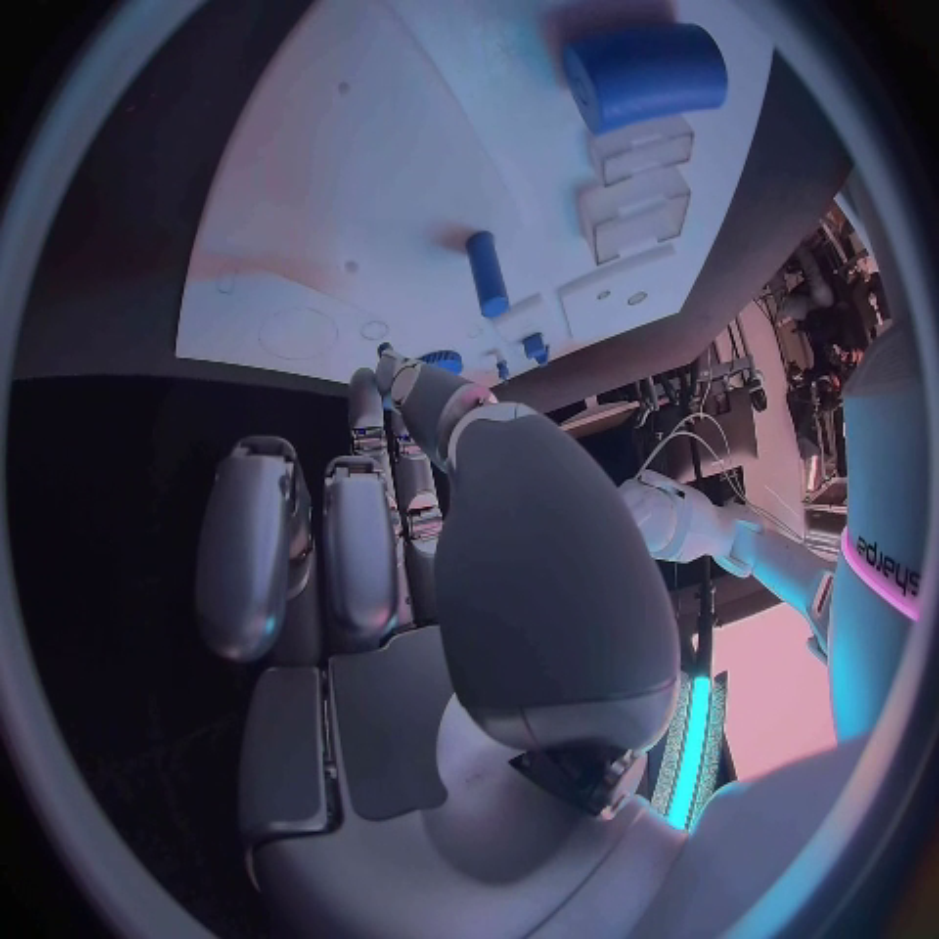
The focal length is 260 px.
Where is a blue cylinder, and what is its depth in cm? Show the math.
Location: (488, 274)
Opposite edges: (477, 234), (497, 316)
Apparent size = sqrt((497 - 477)^2 + (316 - 234)^2) = 84 px
Actual size ≈ 4.3 cm
Distance from the camera = focal length * actual size / apparent size = 260 * 4.3 / 84 = 13.3 cm
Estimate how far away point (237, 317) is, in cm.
12.9
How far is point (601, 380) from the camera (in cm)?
53.4
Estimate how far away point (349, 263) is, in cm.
13.2
